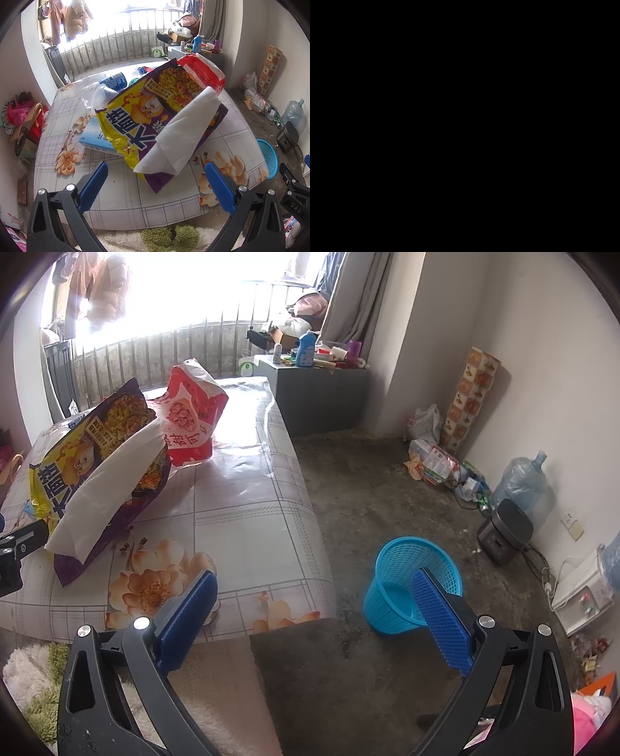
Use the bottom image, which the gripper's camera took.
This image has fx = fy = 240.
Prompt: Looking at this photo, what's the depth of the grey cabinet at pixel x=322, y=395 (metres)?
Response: 1.173 metres.

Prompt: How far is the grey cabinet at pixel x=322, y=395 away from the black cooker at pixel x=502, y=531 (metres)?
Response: 1.104 metres.

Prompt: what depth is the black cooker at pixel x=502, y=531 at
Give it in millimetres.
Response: 789 millimetres.

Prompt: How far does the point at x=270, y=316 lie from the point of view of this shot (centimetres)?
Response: 171.3 centimetres.

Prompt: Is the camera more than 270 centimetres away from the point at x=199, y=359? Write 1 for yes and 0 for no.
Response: 0

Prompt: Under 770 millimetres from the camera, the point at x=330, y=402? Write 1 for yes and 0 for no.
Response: 0

